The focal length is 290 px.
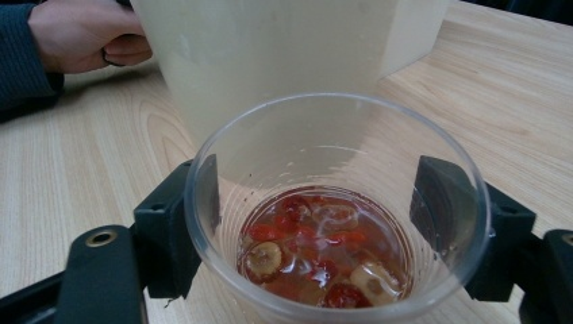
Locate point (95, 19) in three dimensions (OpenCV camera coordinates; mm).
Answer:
(-161, -120, 246)

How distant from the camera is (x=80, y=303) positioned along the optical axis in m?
0.048

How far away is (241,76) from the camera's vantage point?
0.160 meters

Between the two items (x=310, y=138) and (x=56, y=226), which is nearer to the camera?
(x=310, y=138)

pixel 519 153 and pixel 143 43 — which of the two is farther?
pixel 143 43

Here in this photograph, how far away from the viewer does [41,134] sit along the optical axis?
0.815 ft

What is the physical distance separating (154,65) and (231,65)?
0.223 meters

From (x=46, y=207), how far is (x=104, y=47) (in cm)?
15.7

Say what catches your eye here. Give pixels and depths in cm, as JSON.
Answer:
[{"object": "cup", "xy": [337, 135], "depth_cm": 12.1}]

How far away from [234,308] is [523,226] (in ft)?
0.394

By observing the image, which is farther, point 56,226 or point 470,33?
point 470,33

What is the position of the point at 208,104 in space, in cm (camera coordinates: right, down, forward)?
(-4.6, -3.4, 17.6)

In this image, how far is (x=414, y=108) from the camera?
24.8 centimetres

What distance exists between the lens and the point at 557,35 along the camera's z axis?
1.107ft

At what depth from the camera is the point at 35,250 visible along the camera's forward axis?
167 mm

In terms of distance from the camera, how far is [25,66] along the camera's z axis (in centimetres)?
24.6

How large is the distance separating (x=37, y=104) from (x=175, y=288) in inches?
12.44

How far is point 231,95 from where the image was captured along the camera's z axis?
0.552ft
